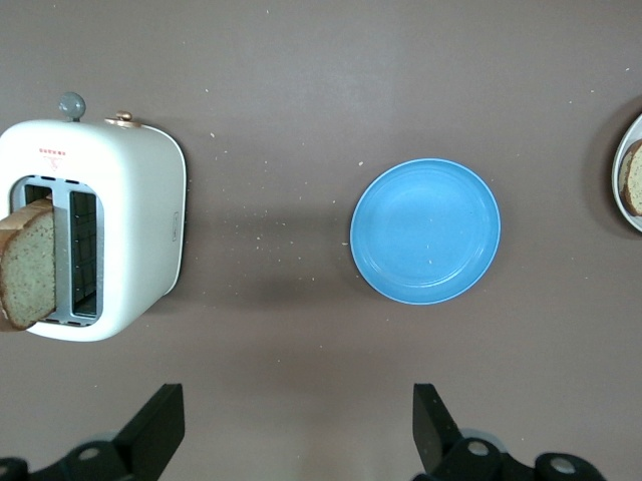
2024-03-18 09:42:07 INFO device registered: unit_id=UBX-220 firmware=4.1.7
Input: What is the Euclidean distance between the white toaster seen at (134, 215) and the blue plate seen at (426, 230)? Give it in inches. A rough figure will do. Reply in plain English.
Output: Straight line: 14 inches.
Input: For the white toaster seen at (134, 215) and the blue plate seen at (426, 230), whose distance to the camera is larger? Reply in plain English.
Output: The blue plate is farther.
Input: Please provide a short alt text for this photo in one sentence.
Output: A kitchen appliance and dishes rest on a grey surface, viewed from above a robotic gripper.
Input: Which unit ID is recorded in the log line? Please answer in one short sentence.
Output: The recorded unit ID is UBX-220.
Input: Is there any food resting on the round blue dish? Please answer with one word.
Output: No
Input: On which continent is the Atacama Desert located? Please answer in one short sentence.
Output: The Atacama Desert is located in South America.
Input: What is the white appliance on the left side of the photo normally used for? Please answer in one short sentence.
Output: It is normally used for browning slices of bread with heat.
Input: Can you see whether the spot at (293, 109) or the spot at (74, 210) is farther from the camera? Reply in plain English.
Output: My answer is the spot at (293, 109).
